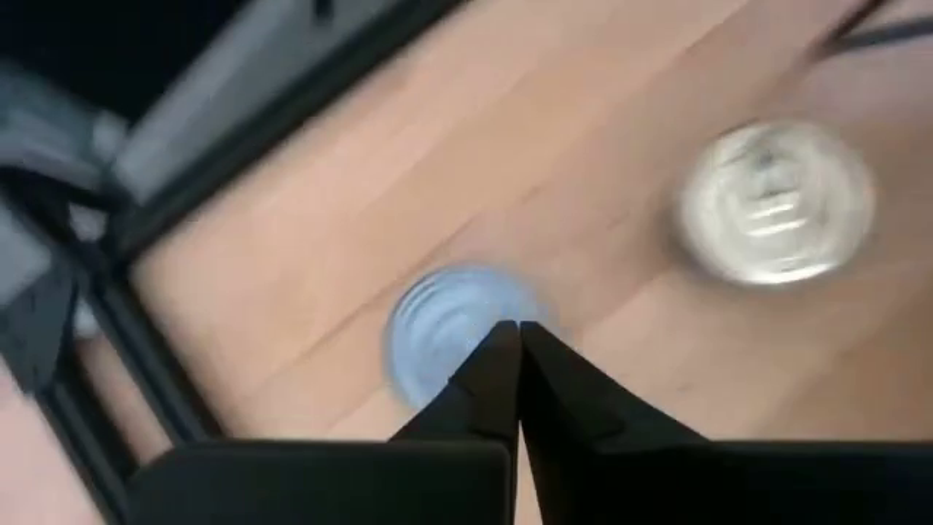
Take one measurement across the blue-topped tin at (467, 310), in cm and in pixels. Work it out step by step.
Real span ~ 9.4 cm
Edge pixels: (385, 369), (515, 277)
Span in the image = sqrt((515 - 385)**2 + (369 - 277)**2) = 159 px
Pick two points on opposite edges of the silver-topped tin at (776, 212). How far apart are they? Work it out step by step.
Real span ~ 7.9 cm
Edge pixels: (760, 123), (789, 281)
Span in the image = sqrt((789 - 760)**2 + (281 - 123)**2) = 161 px
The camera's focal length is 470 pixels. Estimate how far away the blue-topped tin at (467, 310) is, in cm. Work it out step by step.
Depth = focal length * real span / span in the image = 470 * 9.4 / 159 = 27.8 cm
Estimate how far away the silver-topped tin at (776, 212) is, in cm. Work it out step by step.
Depth = focal length * real span / span in the image = 470 * 7.9 / 161 = 23.1 cm
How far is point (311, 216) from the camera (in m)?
0.297
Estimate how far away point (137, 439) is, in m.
0.286
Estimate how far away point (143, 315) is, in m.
0.286
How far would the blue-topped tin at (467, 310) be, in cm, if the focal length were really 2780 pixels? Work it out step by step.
Depth = focal length * real span / span in the image = 2780 * 9.4 / 159 = 164.4 cm
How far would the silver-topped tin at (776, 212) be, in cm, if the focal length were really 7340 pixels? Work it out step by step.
Depth = focal length * real span / span in the image = 7340 * 7.9 / 161 = 360.2 cm
